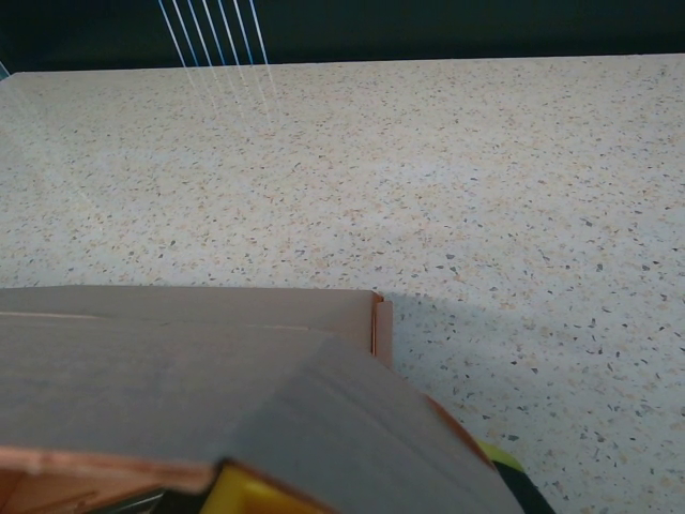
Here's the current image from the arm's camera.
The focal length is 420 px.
<question>The surface at x=303, y=273 — depth?</question>
<answer>0.23 m</answer>
<question>How far from the surface at x=234, y=54 is the surface at x=583, y=319?</question>
<answer>0.45 m</answer>
<question>Order the surface at x=583, y=319 and the surface at x=234, y=54 by distance to the camera: which is closest?</question>
<answer>the surface at x=583, y=319</answer>
<question>I'm trying to figure out if the surface at x=275, y=288 or the surface at x=286, y=35 is closer to the camera. Which?</question>
<answer>the surface at x=275, y=288</answer>
<question>Give the depth of the surface at x=620, y=104 relative to the camera.</question>
<answer>0.30 m</answer>
<question>Determine whether the surface at x=291, y=88 is located at a distance greater than 0.55 m from the camera.</question>
<answer>no</answer>
<question>Report the point-to-point distance between the surface at x=291, y=88 and the surface at x=275, y=288.</question>
<answer>0.25 m</answer>
